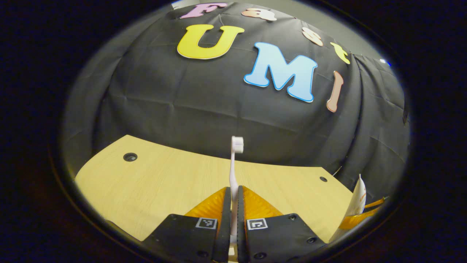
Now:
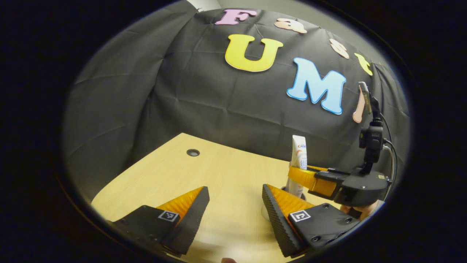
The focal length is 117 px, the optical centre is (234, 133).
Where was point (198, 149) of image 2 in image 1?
[137, 152]
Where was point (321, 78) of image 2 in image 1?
[287, 62]
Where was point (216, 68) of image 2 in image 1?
[167, 60]
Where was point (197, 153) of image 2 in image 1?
[135, 157]
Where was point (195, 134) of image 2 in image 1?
[141, 135]
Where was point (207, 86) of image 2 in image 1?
[153, 79]
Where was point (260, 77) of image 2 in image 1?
[213, 65]
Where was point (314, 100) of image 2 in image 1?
[278, 87]
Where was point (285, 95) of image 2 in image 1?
[242, 82]
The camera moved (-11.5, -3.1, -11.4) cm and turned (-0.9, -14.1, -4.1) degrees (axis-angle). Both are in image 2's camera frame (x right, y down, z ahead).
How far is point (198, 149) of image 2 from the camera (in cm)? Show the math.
Match in image 1: (137, 152)
Lens distortion: too large to triangulate
Depth ≈ 53.5 cm
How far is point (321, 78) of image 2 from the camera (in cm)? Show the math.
Match in image 1: (287, 62)
Lens distortion: too large to triangulate
Depth ≈ 52.4 cm
